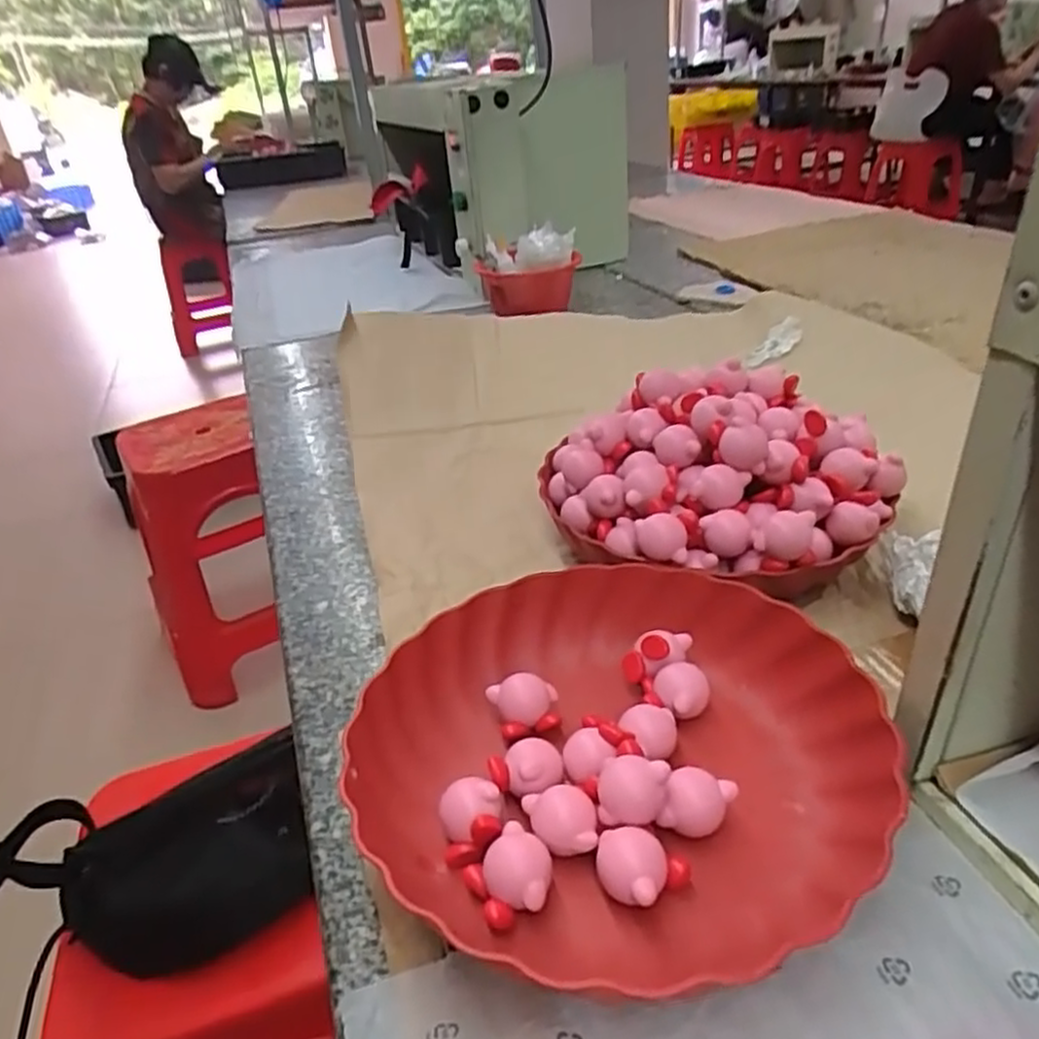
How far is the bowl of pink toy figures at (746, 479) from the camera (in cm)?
50.6
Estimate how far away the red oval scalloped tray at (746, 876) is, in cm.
36.7
